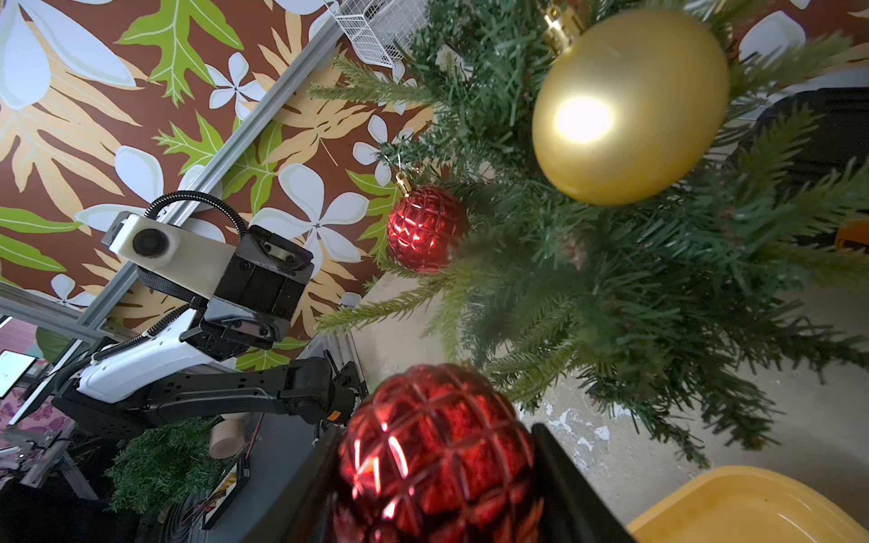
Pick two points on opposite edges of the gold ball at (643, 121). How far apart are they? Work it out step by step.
Physical size ≈ 5.3 cm
Opposite edges: (572, 44), (689, 170)
Size in pixels = √((689 - 572)² + (170 - 44)²) = 172 px
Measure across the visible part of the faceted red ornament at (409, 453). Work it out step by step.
Physical size ≈ 4.7 cm
Opposite edges: (339, 453), (533, 453)
Size in pixels = 533 - 339 = 194 px
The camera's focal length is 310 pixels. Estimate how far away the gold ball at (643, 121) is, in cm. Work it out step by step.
Distance = focal length · physical size / size in pixels = 310 · 5.3 / 172 = 9.6 cm
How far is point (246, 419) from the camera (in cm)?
82.4
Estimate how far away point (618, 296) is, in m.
0.142
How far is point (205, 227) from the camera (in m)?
0.627
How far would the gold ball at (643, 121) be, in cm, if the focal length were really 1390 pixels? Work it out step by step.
Distance = focal length · physical size / size in pixels = 1390 · 5.3 / 172 = 42.8 cm
